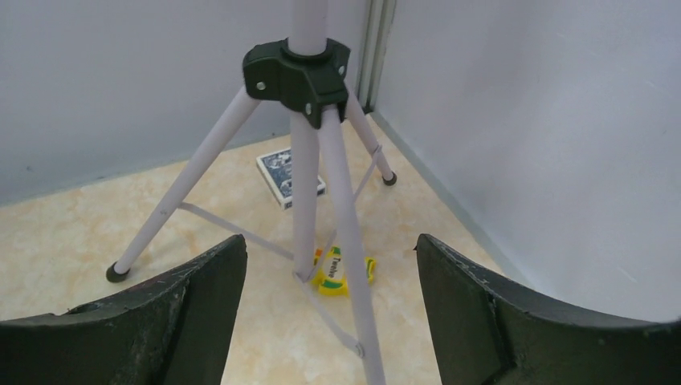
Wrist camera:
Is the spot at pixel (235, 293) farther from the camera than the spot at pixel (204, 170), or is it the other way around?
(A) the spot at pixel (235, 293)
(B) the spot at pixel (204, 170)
B
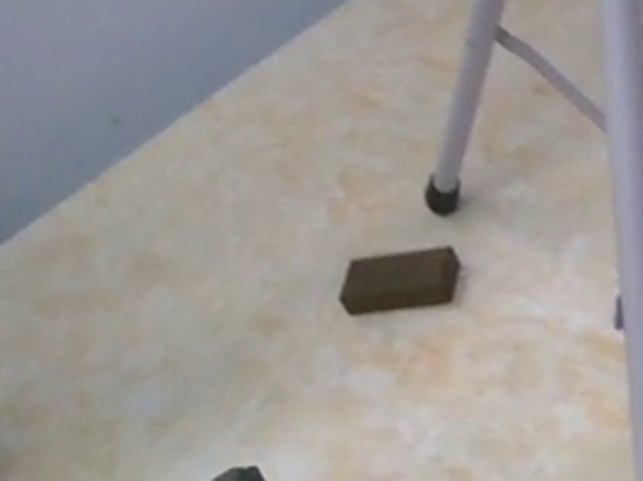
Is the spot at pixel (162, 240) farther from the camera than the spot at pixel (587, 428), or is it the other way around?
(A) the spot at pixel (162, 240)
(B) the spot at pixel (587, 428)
A
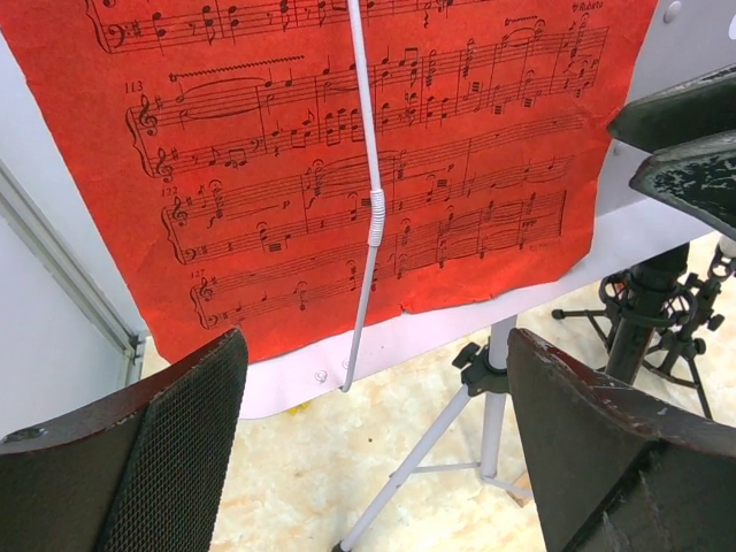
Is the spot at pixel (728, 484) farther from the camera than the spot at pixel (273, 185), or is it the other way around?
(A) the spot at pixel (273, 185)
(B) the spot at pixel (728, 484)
A
